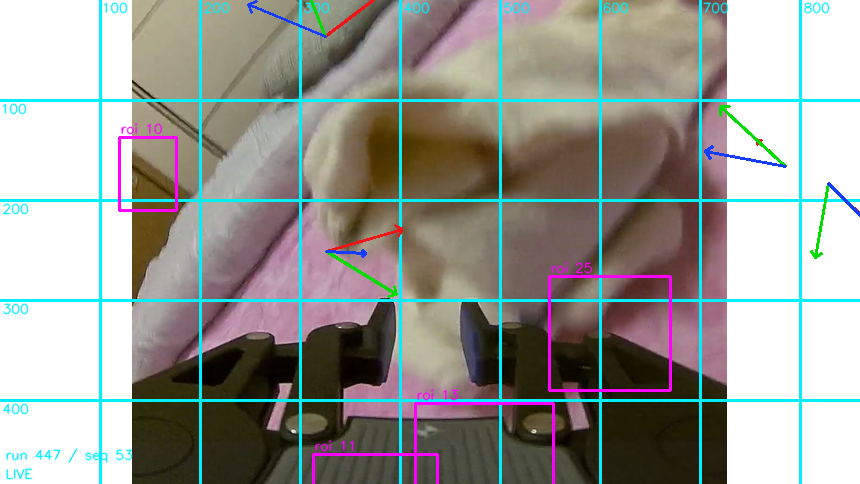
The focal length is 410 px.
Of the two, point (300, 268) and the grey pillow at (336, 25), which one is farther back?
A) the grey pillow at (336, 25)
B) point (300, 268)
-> A) the grey pillow at (336, 25)
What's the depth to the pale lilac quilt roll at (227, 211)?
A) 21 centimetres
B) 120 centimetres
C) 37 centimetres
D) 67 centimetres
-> D) 67 centimetres
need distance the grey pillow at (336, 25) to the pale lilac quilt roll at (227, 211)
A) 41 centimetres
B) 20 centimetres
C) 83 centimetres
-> A) 41 centimetres
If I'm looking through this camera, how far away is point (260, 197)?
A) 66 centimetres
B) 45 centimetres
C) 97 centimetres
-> A) 66 centimetres
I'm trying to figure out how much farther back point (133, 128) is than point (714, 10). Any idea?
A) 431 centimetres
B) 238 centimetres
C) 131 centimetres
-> C) 131 centimetres
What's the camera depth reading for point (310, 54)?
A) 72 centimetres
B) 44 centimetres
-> A) 72 centimetres
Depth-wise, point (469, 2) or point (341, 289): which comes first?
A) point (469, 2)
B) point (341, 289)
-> B) point (341, 289)
